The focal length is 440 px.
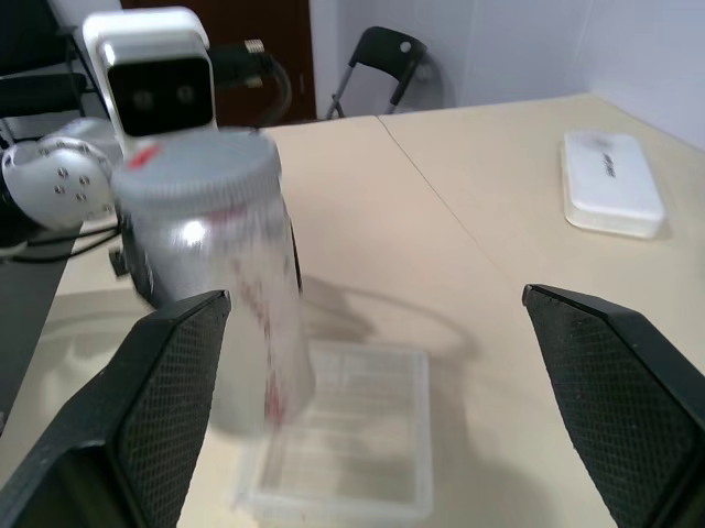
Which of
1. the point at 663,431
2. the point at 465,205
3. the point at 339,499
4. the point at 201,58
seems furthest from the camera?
the point at 465,205

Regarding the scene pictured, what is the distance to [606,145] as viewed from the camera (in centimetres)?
54.2

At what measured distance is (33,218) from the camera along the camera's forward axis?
26.4 centimetres

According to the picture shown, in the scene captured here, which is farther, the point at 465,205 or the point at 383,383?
the point at 465,205

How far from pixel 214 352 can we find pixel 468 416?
23.7 cm

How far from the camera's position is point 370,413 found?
0.288 m

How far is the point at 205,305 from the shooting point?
0.293ft

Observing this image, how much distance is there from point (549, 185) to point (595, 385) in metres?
0.502

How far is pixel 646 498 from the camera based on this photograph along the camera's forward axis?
64mm

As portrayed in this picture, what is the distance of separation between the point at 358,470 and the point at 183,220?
0.199m

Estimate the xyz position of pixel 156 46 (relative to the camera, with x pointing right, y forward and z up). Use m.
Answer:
(-0.072, 0.168, 0.083)

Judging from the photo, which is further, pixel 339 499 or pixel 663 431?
pixel 339 499

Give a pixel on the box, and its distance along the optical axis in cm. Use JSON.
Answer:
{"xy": [353, 440], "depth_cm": 27.3}

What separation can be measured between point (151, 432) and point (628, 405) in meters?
0.073

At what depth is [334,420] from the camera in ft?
0.933

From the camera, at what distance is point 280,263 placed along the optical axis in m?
0.144

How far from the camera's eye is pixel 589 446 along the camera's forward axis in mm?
77

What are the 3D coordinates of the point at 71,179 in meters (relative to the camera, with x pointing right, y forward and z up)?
(-0.159, 0.252, 0.047)

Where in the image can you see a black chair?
(386, 62)

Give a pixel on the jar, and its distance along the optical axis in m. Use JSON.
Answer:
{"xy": [209, 264], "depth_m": 0.129}
